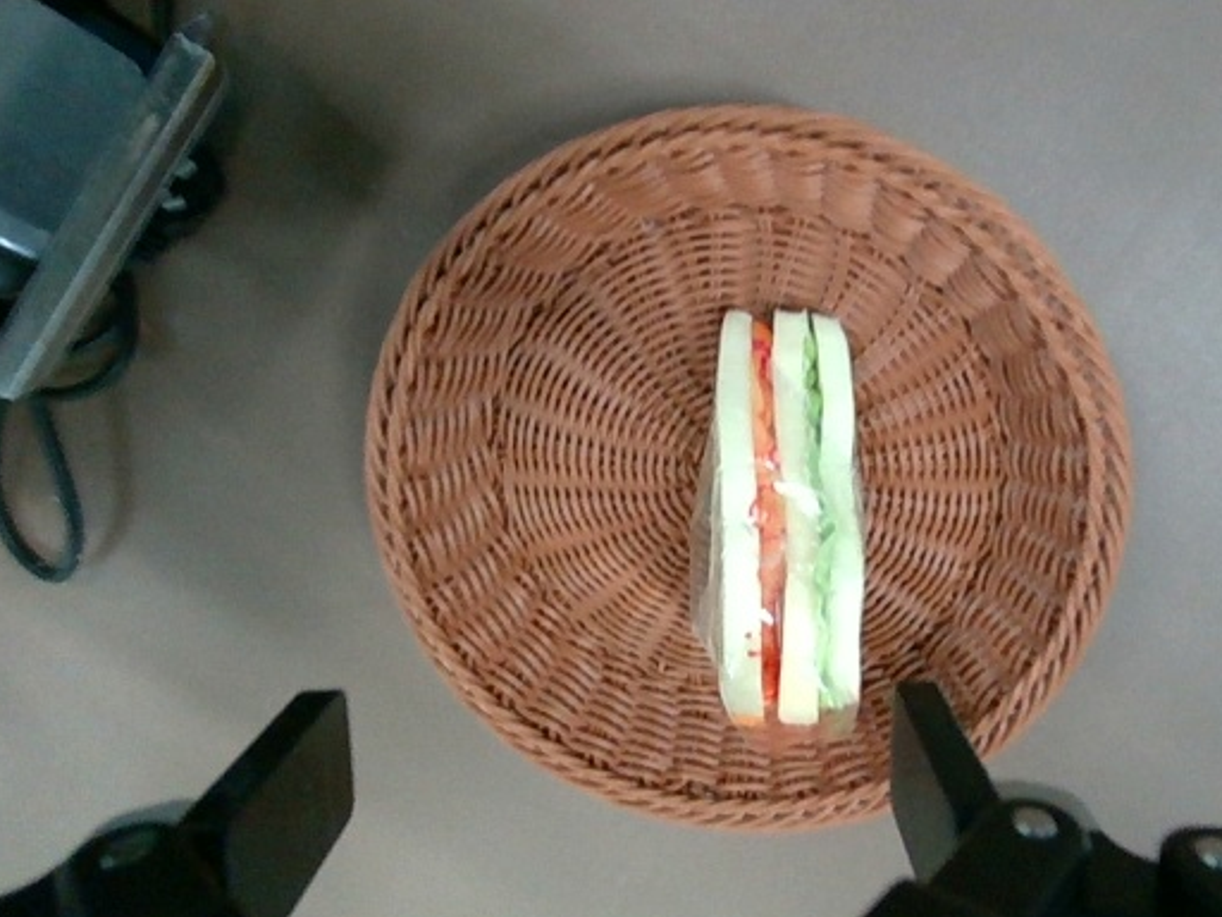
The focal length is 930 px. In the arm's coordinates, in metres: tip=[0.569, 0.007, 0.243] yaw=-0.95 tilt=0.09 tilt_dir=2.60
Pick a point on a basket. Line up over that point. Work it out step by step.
Basket: at (538, 426)
Spot straight below the gripper: (751, 447)
Gap right in the image ~ -0.097 m
Gap up in the image ~ -0.010 m, after correcting for the viewing angle (in raw pixels, the point is above the landing spot)
Image right, in the arm's axes = (cos(yaw), sin(yaw)) = (cos(-0.95), sin(-0.95)) = (0.582, -0.813)
Image up, in the arm's axes = (-sin(yaw), cos(yaw)) = (0.813, 0.582)
Move = gap right * image right + gap up * image up = -0.097 * (0.582, -0.813) + (-0.010) * (0.813, 0.582) = (-0.065, 0.073) m
Target = tip + move = (0.569, 0.007) + (-0.065, 0.073) = (0.504, 0.080) m
Distance to move = sqrt((-0.065)**2 + 0.073**2) = 0.098 m
Lined up to begin with (within 0.02 m)? 0.098 >= 0.02, so no
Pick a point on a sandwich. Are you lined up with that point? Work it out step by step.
Sandwich: at (786, 540)
Spot straight below the gripper: (751, 447)
Gap right in the image ~ 0.012 m
Gap up in the image ~ -0.027 m
Image right, in the arm's axes = (cos(yaw), sin(yaw)) = (cos(-0.95), sin(-0.95)) = (0.582, -0.813)
Image up, in the arm's axes = (-sin(yaw), cos(yaw)) = (0.813, 0.582)
Move = gap right * image right + gap up * image up = 0.012 * (0.582, -0.813) + (-0.027) * (0.813, 0.582) = (-0.015, -0.025) m
Target = tip + move = (0.569, 0.007) + (-0.015, -0.025) = (0.554, -0.018) m
Distance to move = sqrt((-0.015)**2 + (-0.025)**2) = 0.029 m
Lined up (within 0.02 m)? 0.029 >= 0.02, so no
